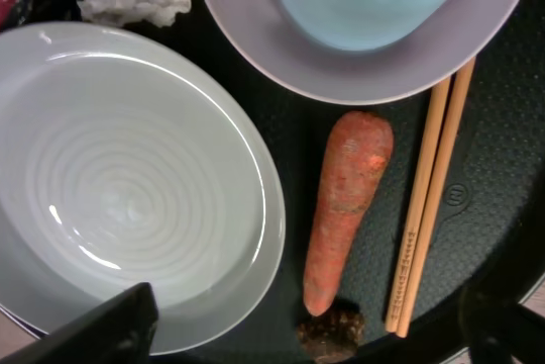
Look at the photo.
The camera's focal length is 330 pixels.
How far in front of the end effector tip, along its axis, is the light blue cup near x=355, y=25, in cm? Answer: 9.6 centimeters ahead.
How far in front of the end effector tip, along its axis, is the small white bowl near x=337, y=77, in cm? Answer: 7.0 centimeters ahead.
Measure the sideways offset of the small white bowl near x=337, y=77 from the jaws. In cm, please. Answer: It comes to 1.2 centimeters to the right.
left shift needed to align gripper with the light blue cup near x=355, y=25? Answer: No.
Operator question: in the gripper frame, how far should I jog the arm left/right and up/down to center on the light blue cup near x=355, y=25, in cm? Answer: It's 2.1 centimeters to the right and 7.1 centimeters up in the gripper's frame.
